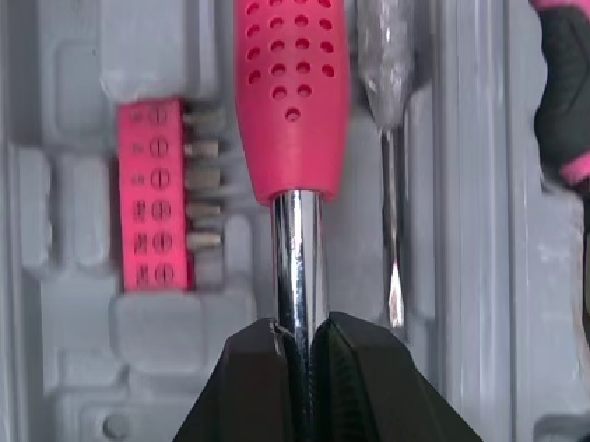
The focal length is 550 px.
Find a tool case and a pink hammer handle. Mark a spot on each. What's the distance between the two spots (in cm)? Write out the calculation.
Tool case: at (97, 367), depth ≈ 15.5 cm
Pink hammer handle: at (292, 63), depth ≈ 10.1 cm
Difference across the image ≈ 8.3 cm
Depth difference = 15.5 - 10.1 = 5.4 cm
Straight-line distance = √(difference across the image² + depth difference²) = √(8.3² + 5.4²) = 9.9 cm
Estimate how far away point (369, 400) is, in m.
0.07
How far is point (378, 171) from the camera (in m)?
0.14
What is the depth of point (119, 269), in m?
0.14
